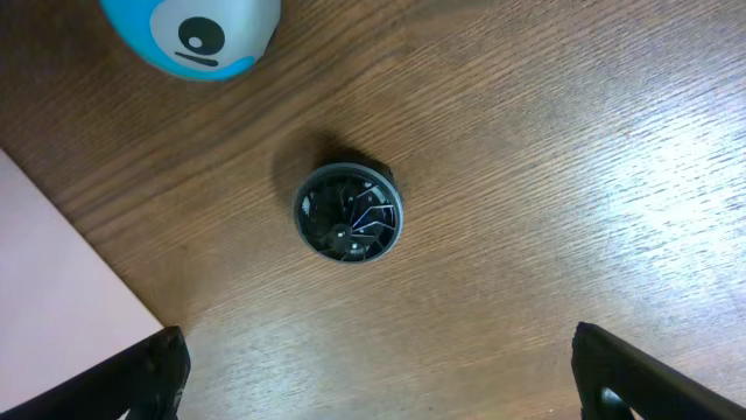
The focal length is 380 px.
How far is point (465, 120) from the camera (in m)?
0.176
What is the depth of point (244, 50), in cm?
13.2
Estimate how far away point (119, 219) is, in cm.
22.3
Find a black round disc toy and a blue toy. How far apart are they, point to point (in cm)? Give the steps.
Black round disc toy: at (347, 210), depth ≈ 17.3 cm
Blue toy: at (201, 39), depth ≈ 12.2 cm
Gap across the image ≈ 7.2 cm
Depth gap = 17.3 - 12.2 = 5.1 cm
Straight-line distance = sqrt(gap across the image^2 + depth gap^2) = sqrt(7.2^2 + 5.1^2) = 8.8 cm
